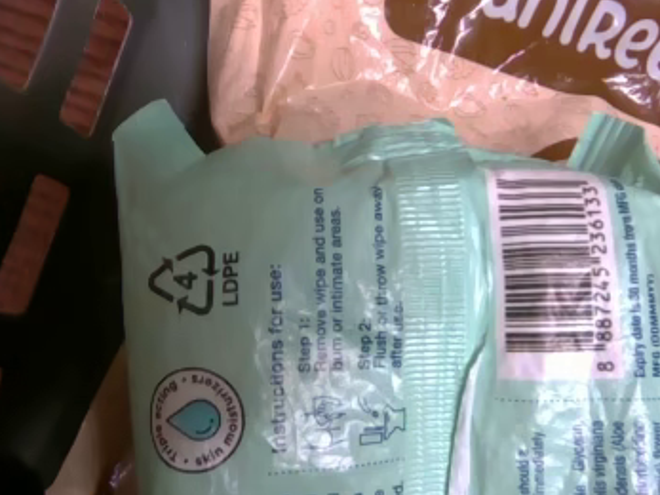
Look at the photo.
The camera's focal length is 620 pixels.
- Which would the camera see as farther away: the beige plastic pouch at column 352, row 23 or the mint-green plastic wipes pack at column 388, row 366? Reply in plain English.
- The beige plastic pouch, I'd say.
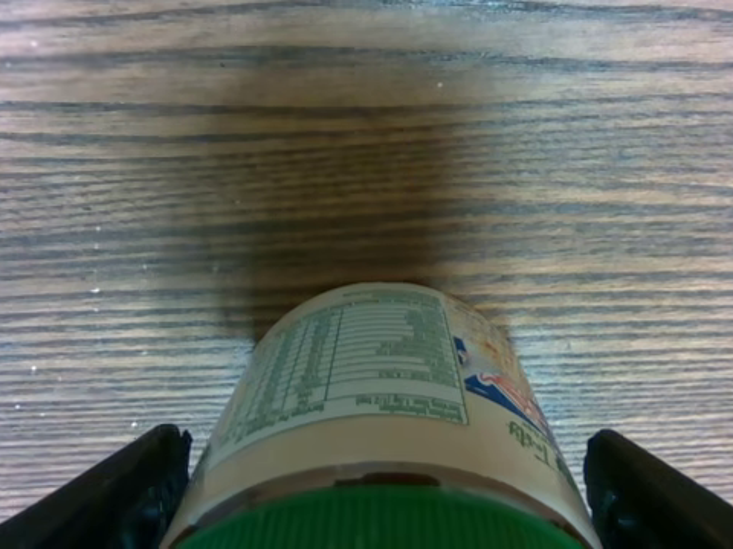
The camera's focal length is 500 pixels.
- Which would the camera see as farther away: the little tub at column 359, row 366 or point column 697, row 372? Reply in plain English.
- Point column 697, row 372, I'd say.
